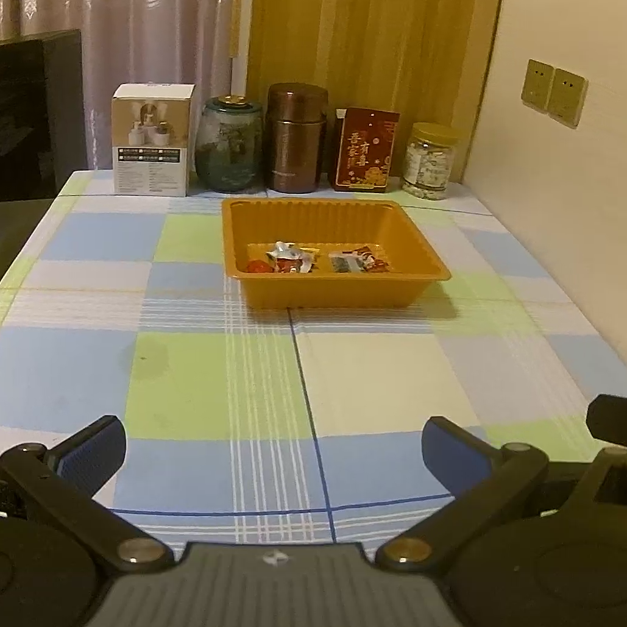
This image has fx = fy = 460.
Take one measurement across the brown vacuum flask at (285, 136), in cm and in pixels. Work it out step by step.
Physical size ≈ 10.7 cm
Endpoints: (265, 135), (324, 140)
Size in the image = √((324 − 265)² + (140 − 135)²) = 59 px
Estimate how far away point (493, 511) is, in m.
0.07
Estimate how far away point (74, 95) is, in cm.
96.4
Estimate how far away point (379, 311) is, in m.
0.56
